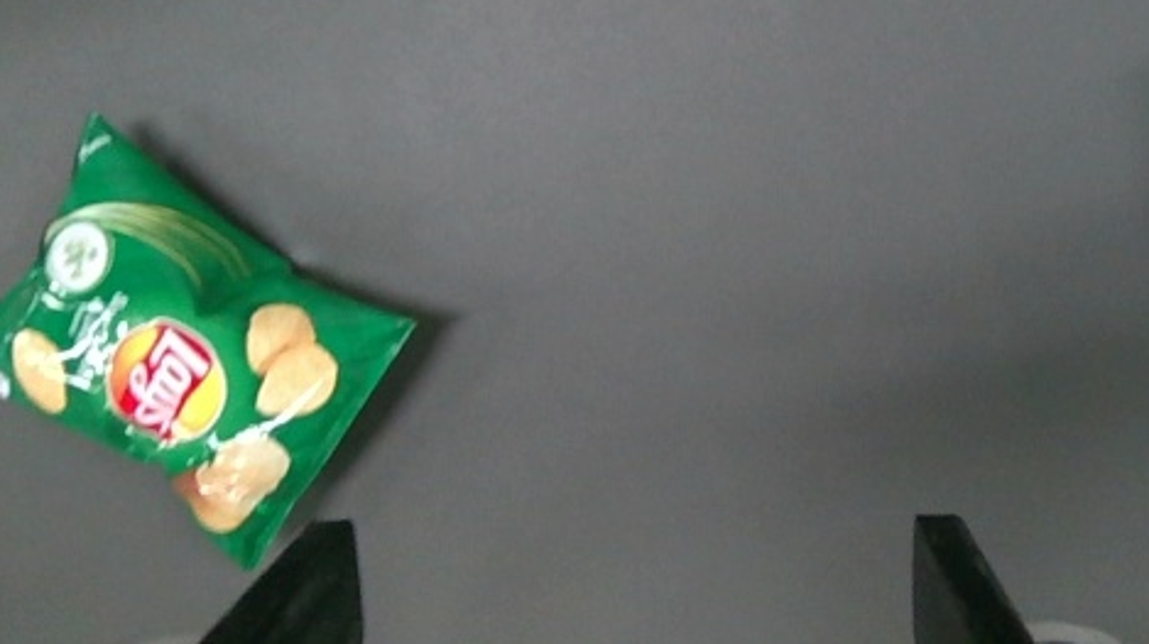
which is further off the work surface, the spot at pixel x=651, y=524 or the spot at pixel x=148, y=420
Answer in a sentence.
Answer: The spot at pixel x=148, y=420 is higher.
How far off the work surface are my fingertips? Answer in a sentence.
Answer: The tips are 359 millimetres up.
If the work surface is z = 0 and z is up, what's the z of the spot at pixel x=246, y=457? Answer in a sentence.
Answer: It's 56 millimetres up.
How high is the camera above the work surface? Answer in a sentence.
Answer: The camera is at 515 millimetres.
